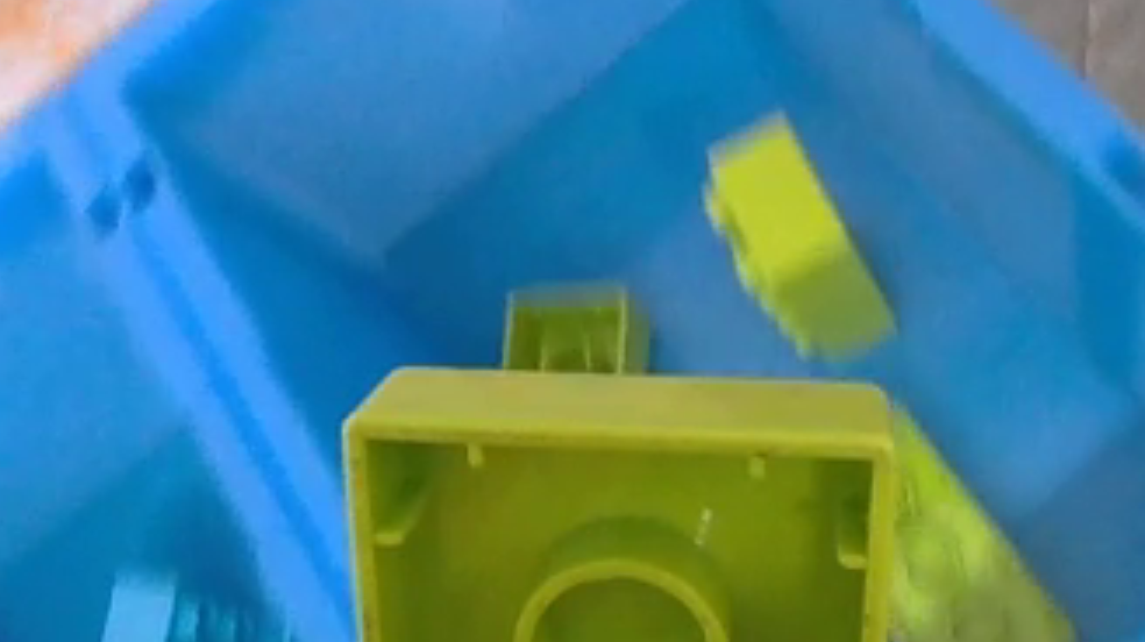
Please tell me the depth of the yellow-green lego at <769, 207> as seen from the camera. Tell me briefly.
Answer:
28.6 cm or so.
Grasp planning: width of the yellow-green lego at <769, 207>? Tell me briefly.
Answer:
Best guess: 2.3 cm.
